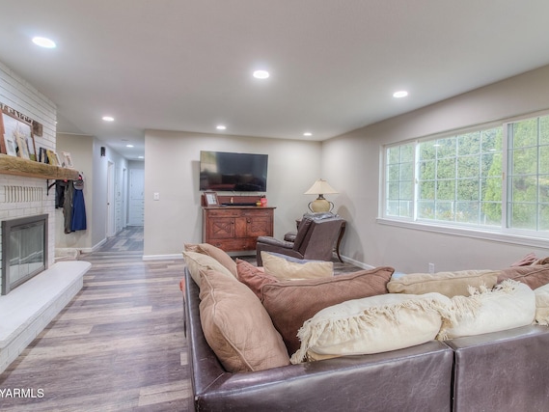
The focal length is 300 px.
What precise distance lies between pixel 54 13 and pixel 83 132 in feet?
13.5

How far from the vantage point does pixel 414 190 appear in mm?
4001

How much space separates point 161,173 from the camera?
5.08 metres

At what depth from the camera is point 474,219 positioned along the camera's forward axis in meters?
3.29

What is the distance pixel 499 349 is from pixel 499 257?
2387 millimetres

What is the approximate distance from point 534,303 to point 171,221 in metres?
4.91

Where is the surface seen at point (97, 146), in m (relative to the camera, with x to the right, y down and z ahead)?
(-3.58, -1.21, 5.94)

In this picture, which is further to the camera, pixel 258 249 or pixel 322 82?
pixel 258 249

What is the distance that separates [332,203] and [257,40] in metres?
3.82

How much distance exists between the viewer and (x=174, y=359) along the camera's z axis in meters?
2.10

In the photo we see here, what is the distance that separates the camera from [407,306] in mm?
959

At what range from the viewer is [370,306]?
0.96 meters

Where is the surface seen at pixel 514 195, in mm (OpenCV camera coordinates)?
(2283, -101, 2879)

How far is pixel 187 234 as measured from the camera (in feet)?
17.2

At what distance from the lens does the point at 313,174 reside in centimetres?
603

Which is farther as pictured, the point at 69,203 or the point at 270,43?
the point at 69,203

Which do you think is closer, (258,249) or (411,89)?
(411,89)

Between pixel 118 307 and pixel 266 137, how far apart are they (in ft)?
12.6

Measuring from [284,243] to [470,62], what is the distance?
8.89ft

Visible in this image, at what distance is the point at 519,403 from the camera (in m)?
1.06

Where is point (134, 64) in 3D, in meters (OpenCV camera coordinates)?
(-1.19, -1.21, 2.50)

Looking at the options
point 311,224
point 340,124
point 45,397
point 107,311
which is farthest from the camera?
point 340,124

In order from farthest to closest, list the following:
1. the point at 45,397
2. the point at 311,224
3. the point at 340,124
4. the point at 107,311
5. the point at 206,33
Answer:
the point at 340,124, the point at 311,224, the point at 107,311, the point at 206,33, the point at 45,397
